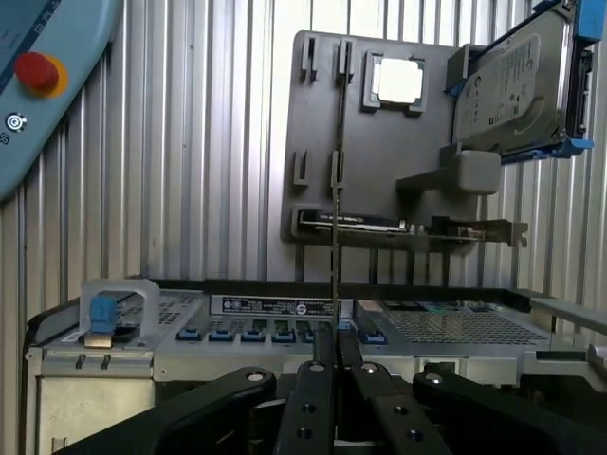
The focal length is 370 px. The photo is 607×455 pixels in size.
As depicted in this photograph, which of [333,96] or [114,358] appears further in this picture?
[333,96]

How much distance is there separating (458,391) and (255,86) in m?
0.357

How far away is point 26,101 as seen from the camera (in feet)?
1.086

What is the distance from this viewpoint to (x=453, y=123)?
38.3cm

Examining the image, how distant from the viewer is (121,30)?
37.3cm

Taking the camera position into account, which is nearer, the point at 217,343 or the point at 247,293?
the point at 217,343

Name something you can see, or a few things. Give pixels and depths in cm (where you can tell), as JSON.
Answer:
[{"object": "red button", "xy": [38, 71], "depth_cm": 31.4}, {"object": "ram", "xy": [336, 190]}]

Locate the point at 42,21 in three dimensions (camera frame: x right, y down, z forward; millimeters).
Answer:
(-233, -189, 331)

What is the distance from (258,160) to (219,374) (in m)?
0.229

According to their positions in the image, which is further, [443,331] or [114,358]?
[443,331]

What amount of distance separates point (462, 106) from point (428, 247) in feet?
0.483

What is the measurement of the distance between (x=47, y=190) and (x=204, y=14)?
23.8cm

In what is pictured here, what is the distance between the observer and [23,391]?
367 millimetres

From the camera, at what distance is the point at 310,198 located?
0.382 meters

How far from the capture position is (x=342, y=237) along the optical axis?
15.31 inches

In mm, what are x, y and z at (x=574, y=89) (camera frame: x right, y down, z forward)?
(180, -94, 245)

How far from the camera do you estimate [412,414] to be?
8.1 centimetres

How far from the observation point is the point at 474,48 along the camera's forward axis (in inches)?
13.77
